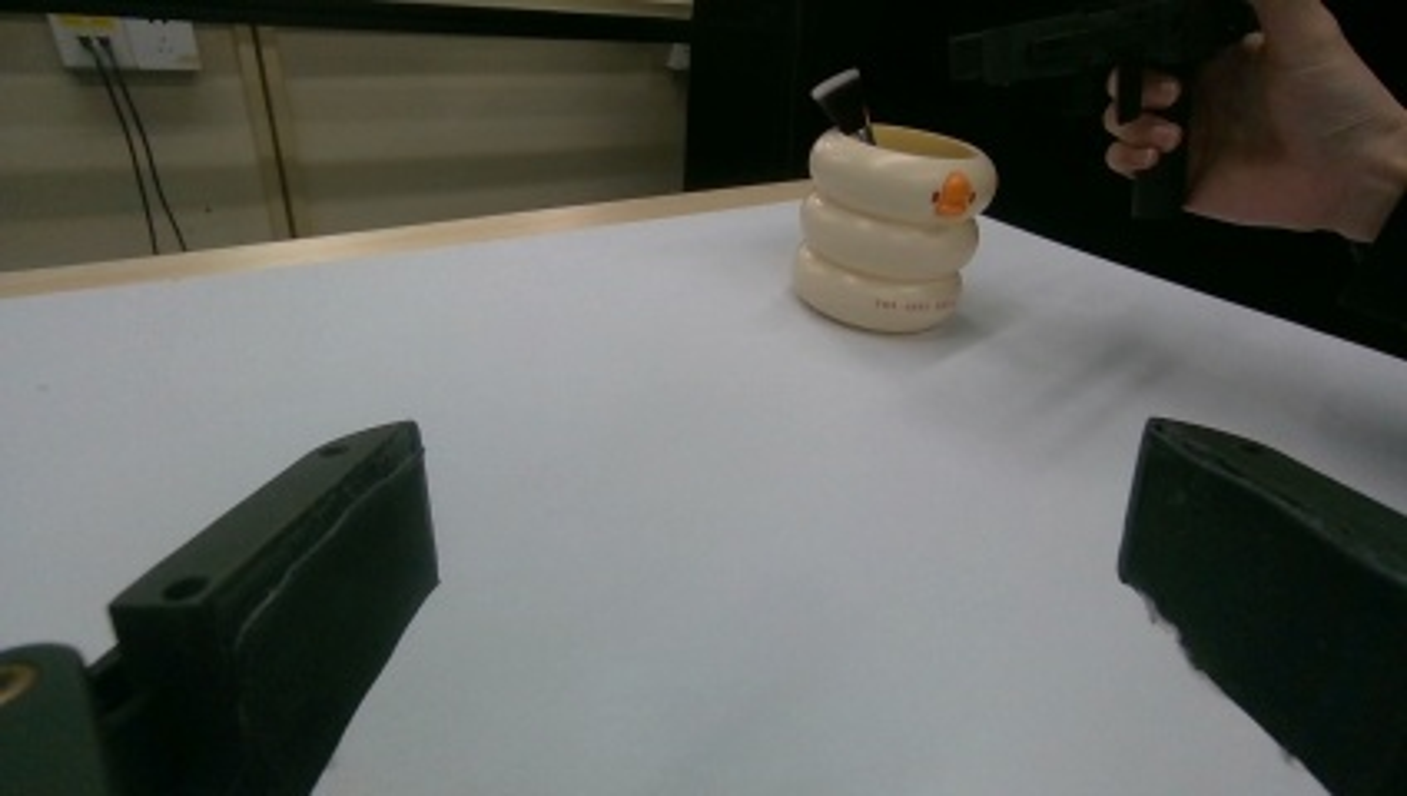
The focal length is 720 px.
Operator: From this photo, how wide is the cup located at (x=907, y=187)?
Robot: My estimate is 3.8in.
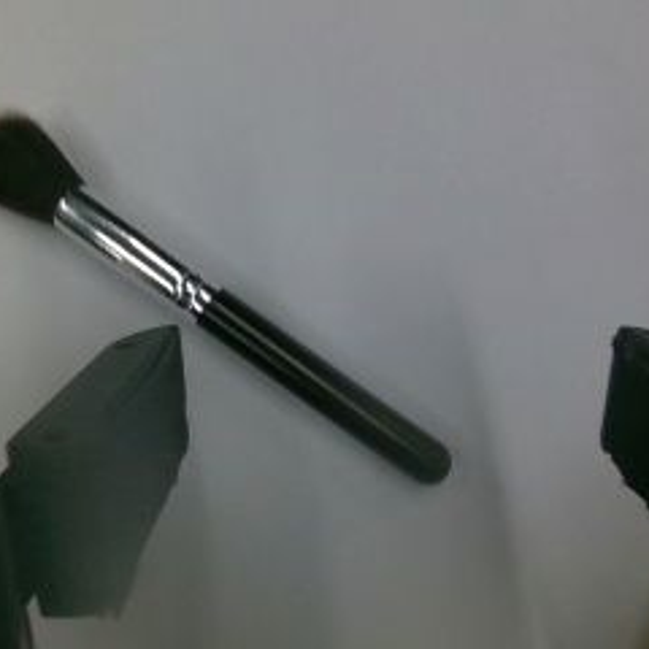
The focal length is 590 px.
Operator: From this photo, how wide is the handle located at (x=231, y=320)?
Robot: My estimate is 0.4in.
